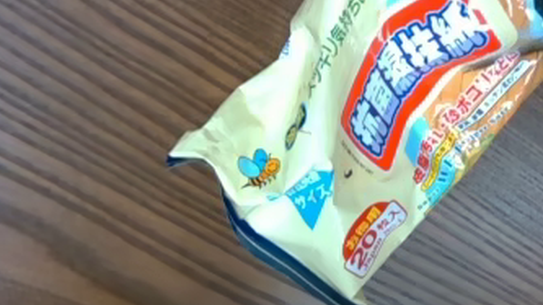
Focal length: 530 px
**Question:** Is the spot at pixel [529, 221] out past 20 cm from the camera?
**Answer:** Yep.

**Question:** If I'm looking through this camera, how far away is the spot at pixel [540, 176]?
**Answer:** Approx. 28.8 cm.

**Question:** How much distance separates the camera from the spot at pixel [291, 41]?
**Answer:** Approx. 21.1 cm.

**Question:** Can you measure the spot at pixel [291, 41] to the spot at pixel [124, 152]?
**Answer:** Approx. 9.2 cm.

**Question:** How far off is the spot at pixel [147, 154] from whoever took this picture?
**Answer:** Approx. 24.6 cm.

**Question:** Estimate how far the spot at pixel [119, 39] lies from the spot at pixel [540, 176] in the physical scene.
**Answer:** Approx. 23.0 cm.

